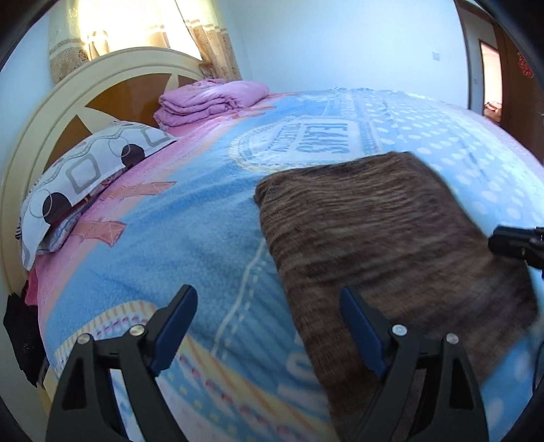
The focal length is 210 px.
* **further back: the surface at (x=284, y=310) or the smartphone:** Can't see any smartphone
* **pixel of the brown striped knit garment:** (x=391, y=238)
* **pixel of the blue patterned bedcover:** (x=190, y=221)
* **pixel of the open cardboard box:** Not in this picture
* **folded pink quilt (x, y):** (x=207, y=99)
